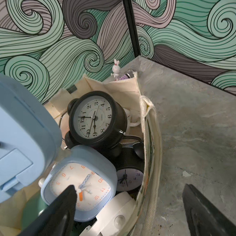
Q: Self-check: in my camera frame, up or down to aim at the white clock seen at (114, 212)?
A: down
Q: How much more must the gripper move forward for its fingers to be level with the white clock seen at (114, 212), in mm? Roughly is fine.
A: 39
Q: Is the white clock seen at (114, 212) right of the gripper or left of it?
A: left
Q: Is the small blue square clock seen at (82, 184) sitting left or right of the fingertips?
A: left
